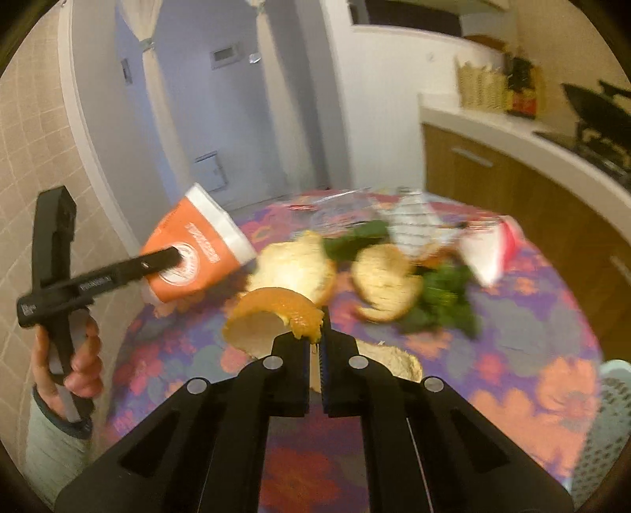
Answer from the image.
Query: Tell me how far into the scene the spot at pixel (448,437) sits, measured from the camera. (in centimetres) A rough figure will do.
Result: around 4 centimetres
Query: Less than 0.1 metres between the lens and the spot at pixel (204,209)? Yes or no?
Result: no
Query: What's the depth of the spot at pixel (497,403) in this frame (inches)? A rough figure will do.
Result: around 5 inches
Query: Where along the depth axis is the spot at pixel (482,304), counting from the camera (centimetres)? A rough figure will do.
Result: around 20 centimetres
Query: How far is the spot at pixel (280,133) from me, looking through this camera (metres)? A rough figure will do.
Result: around 0.86 metres
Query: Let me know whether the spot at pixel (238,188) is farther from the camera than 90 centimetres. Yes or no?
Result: yes
